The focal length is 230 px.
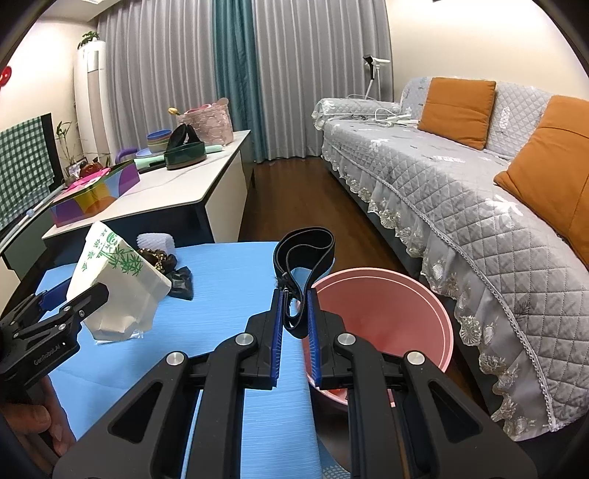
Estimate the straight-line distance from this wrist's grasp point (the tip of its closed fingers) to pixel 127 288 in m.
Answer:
0.157

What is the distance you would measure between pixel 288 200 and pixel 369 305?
1.011 metres

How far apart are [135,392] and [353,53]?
251.6 centimetres

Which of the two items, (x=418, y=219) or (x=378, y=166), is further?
(x=378, y=166)

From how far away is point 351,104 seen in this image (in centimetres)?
144.5

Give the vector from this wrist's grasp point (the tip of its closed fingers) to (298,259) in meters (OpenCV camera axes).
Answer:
(0.002, -0.026, 0.013)

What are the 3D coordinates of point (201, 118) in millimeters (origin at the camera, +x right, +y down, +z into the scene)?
(-376, -501, 761)

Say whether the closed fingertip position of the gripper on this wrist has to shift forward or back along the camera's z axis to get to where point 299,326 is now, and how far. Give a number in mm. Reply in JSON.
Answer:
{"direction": "back", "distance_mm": 21}

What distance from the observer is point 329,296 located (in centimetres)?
39.5

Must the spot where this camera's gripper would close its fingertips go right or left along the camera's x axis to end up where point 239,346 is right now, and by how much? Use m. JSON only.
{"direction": "left", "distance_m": 0.020}

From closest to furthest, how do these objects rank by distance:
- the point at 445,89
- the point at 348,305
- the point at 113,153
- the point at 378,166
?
1. the point at 348,305
2. the point at 378,166
3. the point at 445,89
4. the point at 113,153

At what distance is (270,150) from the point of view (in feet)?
6.854

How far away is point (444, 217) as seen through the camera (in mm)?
447

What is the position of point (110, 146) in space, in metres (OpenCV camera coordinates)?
(-1.727, -0.903, 1.456)

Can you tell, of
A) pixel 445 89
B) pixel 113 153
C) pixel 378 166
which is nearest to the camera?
pixel 378 166

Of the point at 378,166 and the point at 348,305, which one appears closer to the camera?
the point at 348,305

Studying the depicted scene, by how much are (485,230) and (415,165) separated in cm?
29.6

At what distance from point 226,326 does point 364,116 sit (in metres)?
1.709

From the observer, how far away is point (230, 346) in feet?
0.228

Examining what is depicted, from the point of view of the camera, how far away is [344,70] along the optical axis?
170.1 cm

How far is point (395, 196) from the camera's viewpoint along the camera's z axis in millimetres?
675

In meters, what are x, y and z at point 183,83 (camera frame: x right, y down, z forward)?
(-1.060, -1.522, 1.576)

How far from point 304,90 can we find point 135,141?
71.40 inches

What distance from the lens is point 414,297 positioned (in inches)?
13.95

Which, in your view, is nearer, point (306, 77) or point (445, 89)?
point (445, 89)

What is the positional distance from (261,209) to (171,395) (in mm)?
1252

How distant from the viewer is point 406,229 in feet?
2.054
